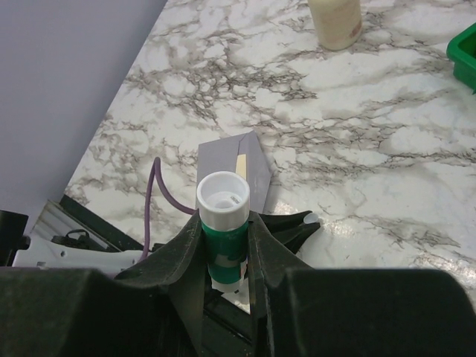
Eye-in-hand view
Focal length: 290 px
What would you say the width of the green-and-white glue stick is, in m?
0.017

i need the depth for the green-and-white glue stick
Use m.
0.111

